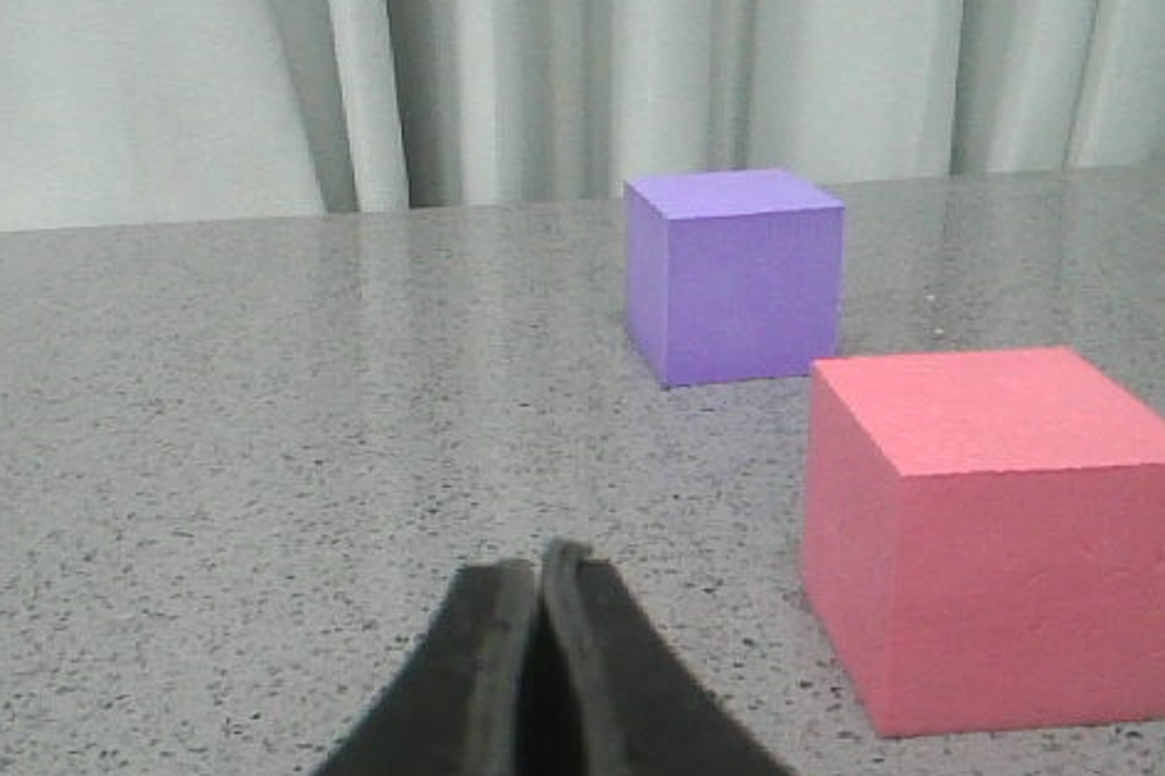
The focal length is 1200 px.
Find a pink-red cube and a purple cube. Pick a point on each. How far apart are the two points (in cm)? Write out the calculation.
Pink-red cube: at (1008, 513), depth: about 22.5 cm
Purple cube: at (735, 254), depth: about 39.7 cm
Offset in the image plane: about 6.7 cm
Depth offset = 39.7 - 22.5 = 17.2 cm
Straight-line distance = sqrt(offset in the image plane^2 + depth offset^2) = sqrt(6.7^2 + 17.2^2) = 18.5 cm
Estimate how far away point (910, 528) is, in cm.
22.6
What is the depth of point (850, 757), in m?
0.238
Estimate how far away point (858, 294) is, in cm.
49.8
